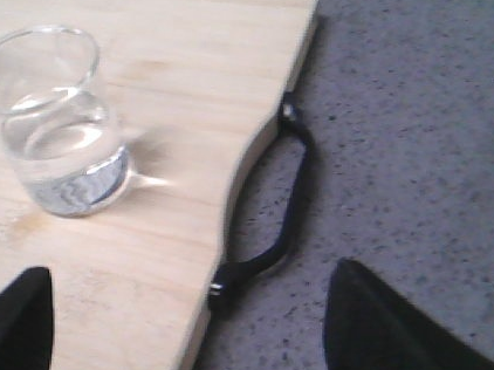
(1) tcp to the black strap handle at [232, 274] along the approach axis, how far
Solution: about 7.5 cm
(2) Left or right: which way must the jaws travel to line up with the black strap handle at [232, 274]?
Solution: right
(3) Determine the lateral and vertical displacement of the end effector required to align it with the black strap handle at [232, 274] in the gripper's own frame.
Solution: 1.3 cm right; 4.2 cm down
